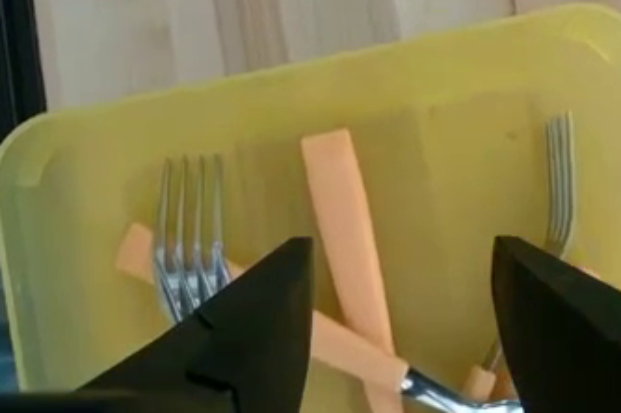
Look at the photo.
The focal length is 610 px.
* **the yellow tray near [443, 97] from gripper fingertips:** 0.127m
